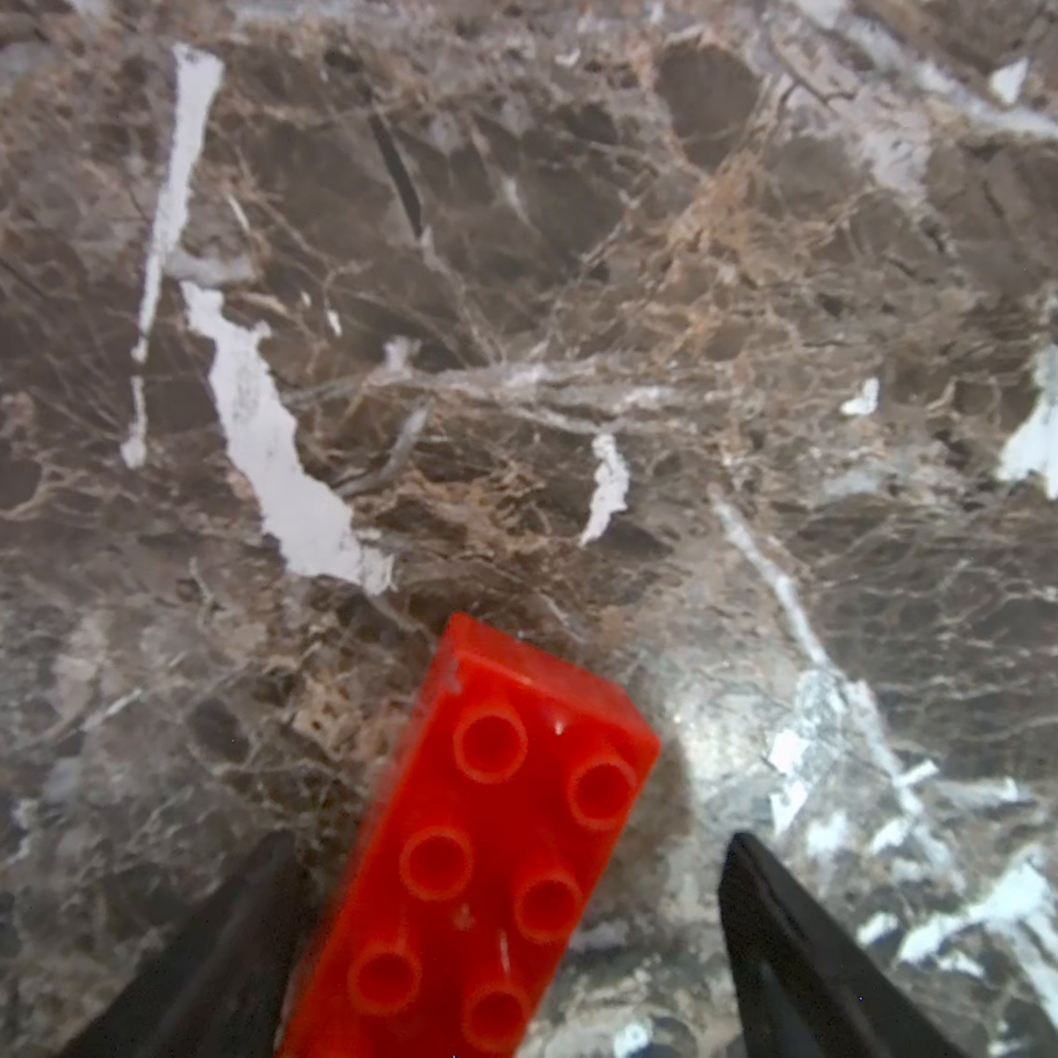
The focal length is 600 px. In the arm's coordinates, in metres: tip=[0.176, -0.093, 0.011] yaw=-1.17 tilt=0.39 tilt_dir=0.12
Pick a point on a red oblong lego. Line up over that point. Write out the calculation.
Red oblong lego: pixel (533, 733)
Where the gripper would land: (502, 871)
Error right in the image ≈ 0.003 m
Error up in the image ≈ 0.027 m
Image right, in the arm's axes = (cos(yaw), sin(yaw)) = (cos(-1.17), sin(-1.17)) = (0.390, -0.921)
Image up, in the arm's axes = (-sin(yaw), cos(yaw)) = (0.921, 0.390)
Move = error right * image right + error up * image up = 0.003 * (0.390, -0.921) + 0.027 * (0.921, 0.390) = (0.026, 0.008) m
Target = tip + move = (0.176, -0.093) + (0.026, 0.008) = (0.202, -0.085) m
Length of the move = sqrt(0.026^2 + 0.008^2) = 0.027 m
Already lined up (within 0.02 m)? 0.027 >= 0.02, so no
